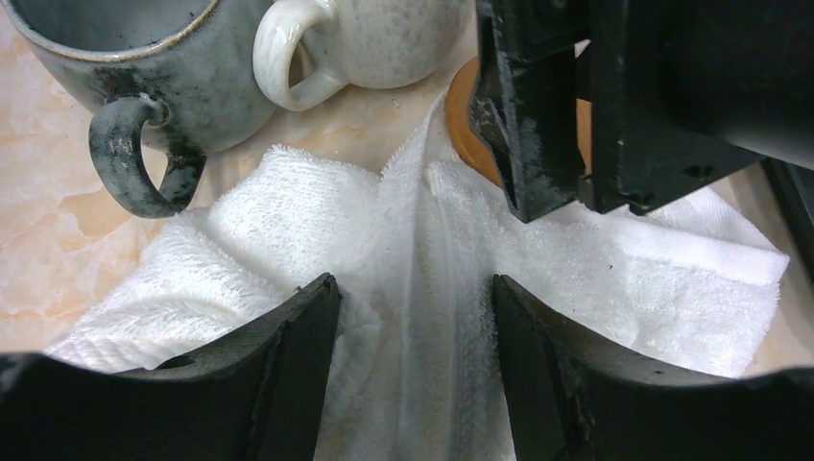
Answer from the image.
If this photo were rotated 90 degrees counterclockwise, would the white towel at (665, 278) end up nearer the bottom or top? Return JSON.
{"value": "top"}
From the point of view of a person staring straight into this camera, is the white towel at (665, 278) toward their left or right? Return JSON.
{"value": "left"}
